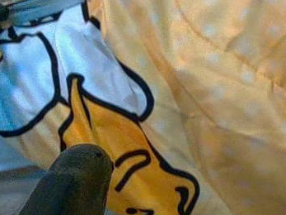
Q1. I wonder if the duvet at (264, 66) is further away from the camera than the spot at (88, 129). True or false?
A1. False.

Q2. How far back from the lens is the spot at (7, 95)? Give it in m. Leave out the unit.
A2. 0.31

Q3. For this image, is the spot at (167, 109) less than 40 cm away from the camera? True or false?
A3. True.

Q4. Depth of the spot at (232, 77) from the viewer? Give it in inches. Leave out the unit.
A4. 10

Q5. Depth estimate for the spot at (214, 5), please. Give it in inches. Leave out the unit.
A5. 10

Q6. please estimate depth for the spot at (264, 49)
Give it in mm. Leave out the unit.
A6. 235

